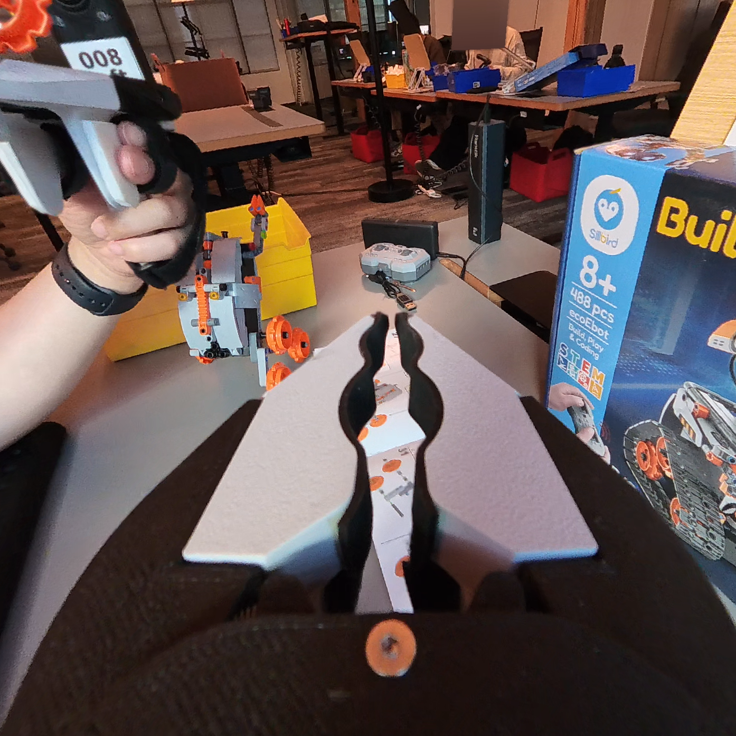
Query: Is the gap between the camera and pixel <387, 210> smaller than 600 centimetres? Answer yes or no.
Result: Yes.
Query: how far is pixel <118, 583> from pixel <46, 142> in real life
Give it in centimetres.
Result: Around 25.1 centimetres.
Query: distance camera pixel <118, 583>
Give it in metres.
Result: Around 0.065 metres.
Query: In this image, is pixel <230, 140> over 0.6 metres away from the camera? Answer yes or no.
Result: Yes.
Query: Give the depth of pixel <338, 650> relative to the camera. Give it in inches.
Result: Around 2.0 inches.
